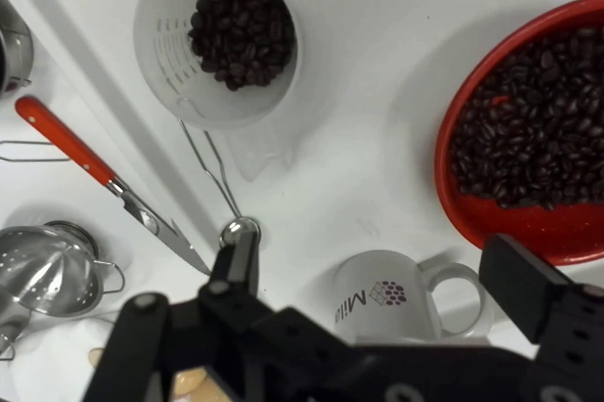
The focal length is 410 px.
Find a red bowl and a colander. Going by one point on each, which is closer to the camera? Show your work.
Red bowl: at (575, 238), depth: about 27.8 cm
Colander: at (44, 271), depth: about 35.6 cm
Depths: 27.8 < 35.6
Closer: red bowl
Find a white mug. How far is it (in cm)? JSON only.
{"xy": [380, 296], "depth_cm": 29.6}
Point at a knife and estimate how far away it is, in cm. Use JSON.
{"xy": [66, 139], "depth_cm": 31.8}
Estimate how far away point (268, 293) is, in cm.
37.7
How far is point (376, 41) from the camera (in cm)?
26.9
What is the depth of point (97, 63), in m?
0.289
